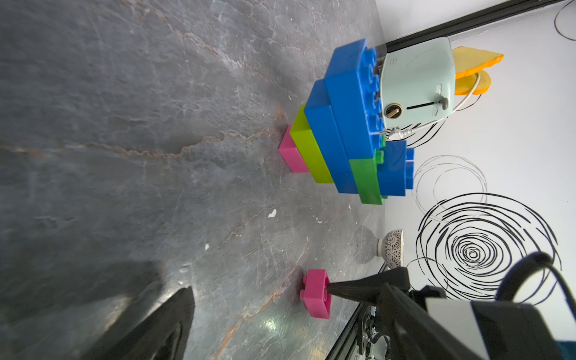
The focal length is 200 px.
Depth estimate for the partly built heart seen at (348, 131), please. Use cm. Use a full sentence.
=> Looking through the camera, the partly built heart seen at (348, 131) is about 13 cm away.
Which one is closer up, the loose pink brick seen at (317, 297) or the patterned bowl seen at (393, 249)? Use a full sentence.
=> Checking the loose pink brick seen at (317, 297) against the patterned bowl seen at (393, 249), the one with less depth is the loose pink brick.
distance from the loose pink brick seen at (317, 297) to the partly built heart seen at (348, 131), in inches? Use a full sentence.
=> The distance of the loose pink brick seen at (317, 297) from the partly built heart seen at (348, 131) is about 6 in.
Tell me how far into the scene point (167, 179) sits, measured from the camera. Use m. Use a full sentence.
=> In this image, the depth of point (167, 179) is roughly 0.10 m.
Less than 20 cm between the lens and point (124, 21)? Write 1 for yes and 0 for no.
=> 1
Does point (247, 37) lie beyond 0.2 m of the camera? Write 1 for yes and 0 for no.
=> 0
